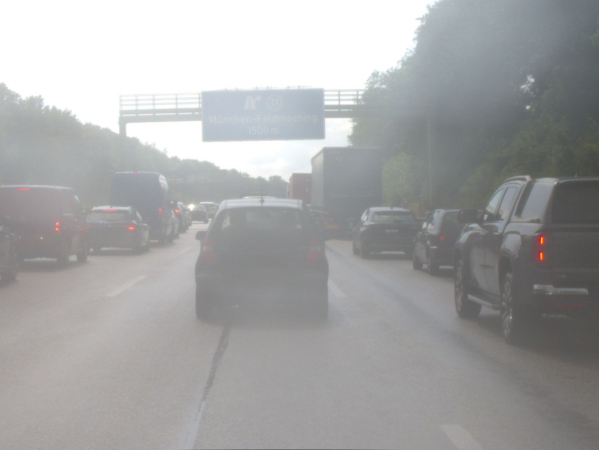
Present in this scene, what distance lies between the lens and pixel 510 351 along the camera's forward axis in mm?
13329

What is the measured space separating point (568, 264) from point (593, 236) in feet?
1.21

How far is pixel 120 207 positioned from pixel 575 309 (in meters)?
26.3

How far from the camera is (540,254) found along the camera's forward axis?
505 inches

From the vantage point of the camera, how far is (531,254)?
12.8 metres

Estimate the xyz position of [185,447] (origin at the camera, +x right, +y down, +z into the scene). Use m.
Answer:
(-0.71, 1.37, 7.96)

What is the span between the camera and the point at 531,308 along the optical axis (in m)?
13.1

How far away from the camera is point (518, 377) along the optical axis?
11156mm

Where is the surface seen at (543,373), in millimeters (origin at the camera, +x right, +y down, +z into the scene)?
(2219, 1340, 11729)

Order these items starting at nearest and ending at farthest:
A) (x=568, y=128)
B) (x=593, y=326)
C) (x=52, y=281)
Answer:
1. (x=593, y=326)
2. (x=52, y=281)
3. (x=568, y=128)

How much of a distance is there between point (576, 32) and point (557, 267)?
49.8 meters

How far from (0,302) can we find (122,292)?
8.62 feet

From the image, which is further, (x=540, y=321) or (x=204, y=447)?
(x=540, y=321)

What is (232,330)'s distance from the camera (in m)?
15.8

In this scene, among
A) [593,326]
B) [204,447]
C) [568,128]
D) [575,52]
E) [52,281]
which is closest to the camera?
[204,447]

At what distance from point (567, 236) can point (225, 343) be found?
3.86m

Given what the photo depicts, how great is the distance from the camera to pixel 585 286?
1261cm

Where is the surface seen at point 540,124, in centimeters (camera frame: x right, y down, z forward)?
(1415, -587, 7566)

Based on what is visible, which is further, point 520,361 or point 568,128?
point 568,128

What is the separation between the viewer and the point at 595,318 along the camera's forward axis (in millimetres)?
12611

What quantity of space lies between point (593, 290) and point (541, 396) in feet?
8.90

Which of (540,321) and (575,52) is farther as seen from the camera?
(575,52)

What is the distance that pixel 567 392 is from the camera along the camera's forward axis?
34.5 ft
